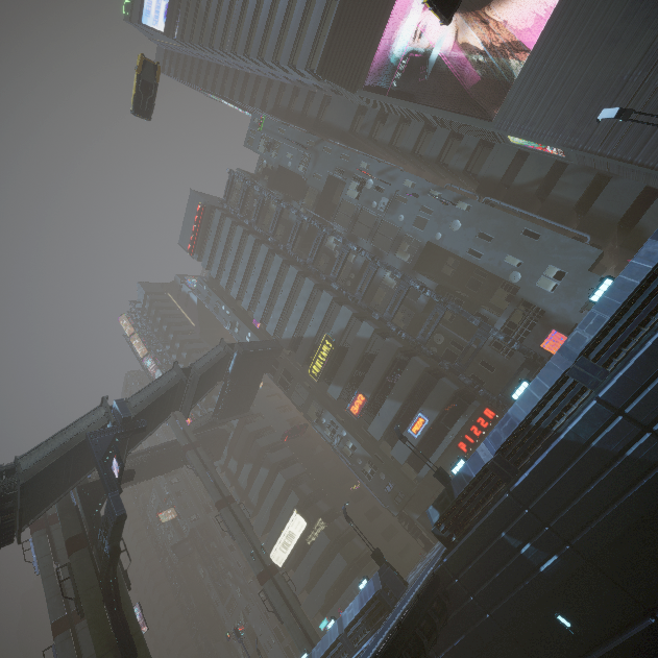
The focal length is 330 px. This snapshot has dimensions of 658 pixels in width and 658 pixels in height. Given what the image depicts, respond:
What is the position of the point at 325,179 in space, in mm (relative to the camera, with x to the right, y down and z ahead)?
(-352, -17178, 38554)

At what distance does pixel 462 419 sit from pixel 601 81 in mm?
24627

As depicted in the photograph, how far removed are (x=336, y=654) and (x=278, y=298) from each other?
32.5m

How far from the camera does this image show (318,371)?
1427 inches

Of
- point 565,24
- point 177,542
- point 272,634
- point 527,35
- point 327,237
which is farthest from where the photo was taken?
point 527,35

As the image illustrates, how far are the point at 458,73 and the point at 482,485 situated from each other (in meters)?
51.9

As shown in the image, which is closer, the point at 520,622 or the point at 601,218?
the point at 520,622

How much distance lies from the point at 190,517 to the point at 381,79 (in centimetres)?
8185

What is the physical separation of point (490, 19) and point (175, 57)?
5666 cm

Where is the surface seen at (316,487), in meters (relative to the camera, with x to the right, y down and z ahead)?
(-1.69, 21.52, 45.17)

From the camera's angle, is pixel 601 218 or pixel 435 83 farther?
pixel 435 83

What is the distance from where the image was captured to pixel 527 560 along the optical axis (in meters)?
15.5

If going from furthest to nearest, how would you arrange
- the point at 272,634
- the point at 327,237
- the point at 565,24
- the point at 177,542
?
the point at 177,542
the point at 272,634
the point at 327,237
the point at 565,24

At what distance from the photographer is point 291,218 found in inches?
1673

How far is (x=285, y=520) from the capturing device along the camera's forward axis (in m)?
44.5

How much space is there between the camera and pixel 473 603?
56.5 ft

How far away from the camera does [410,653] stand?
14796 millimetres

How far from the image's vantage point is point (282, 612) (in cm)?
3200

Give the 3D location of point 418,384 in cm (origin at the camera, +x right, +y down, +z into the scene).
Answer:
(791, 488, 2942)

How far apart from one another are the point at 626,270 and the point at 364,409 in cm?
2363

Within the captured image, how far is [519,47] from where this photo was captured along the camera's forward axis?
7966 cm

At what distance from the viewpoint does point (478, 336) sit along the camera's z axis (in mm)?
26691

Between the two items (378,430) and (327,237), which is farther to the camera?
(327,237)
